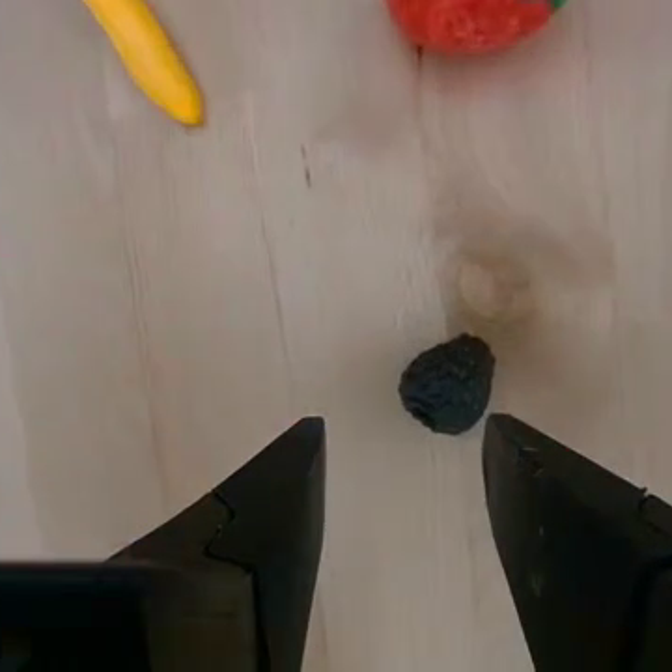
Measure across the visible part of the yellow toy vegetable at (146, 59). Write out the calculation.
Physical span: about 1.4 cm
Opposite edges: (129, 70), (171, 44)
Span in pixels = sqrt((171 - 129)^2 + (70 - 44)^2) = 49 px
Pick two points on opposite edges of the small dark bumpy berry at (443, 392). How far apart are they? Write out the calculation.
Physical span: about 2.6 cm
Opposite edges: (417, 419), (488, 348)
Span in pixels = sqrt((488 - 417)^2 + (419 - 348)^2) = 100 px
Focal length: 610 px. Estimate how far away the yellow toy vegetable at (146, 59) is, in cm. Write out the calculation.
Depth = focal length * physical span / span in pixels = 610 * 1.4 / 49 = 17.4 cm
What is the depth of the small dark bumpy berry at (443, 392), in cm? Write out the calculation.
Depth = focal length * physical span / span in pixels = 610 * 2.6 / 100 = 15.9 cm
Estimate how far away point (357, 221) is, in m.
0.169
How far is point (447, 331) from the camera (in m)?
0.166
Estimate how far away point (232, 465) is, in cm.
17.7
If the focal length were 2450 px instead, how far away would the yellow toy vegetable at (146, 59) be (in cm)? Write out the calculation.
Depth = focal length * physical span / span in pixels = 2450 * 1.4 / 49 = 70.0 cm
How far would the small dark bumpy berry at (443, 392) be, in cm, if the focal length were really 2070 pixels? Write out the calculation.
Depth = focal length * physical span / span in pixels = 2070 * 2.6 / 100 = 53.8 cm
